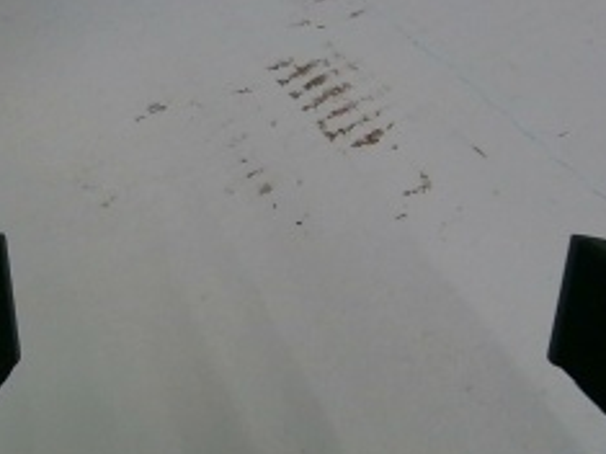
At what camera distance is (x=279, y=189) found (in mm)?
242

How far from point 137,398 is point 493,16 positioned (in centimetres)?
26.5

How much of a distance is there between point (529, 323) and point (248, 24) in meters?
0.21

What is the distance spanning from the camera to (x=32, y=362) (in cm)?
19.4

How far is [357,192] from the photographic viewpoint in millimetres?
243

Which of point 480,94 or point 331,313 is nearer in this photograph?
point 331,313

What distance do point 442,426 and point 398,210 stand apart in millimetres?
87

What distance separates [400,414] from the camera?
19.0 cm

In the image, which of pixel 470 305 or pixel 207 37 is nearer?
pixel 470 305

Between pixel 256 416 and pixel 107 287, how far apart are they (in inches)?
3.04

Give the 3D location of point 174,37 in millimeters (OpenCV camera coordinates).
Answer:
(-71, -105, 302)

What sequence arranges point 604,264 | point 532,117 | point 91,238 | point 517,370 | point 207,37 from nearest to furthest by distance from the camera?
point 604,264 < point 517,370 < point 91,238 < point 532,117 < point 207,37

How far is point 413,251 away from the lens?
0.23 metres

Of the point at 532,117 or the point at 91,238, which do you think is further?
the point at 532,117

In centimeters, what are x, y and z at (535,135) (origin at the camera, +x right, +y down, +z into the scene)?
(10.2, -4.1, 26.4)

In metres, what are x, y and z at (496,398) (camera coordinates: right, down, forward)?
(0.063, 0.057, 0.195)

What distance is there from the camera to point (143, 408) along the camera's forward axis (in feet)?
0.61

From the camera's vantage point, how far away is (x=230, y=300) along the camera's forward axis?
0.21m

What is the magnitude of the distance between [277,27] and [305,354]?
188 millimetres

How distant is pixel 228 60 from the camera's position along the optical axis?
0.29 meters

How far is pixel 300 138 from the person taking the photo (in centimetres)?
26.0

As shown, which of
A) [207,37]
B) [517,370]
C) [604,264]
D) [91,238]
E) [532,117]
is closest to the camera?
[604,264]

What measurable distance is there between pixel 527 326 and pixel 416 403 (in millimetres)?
51
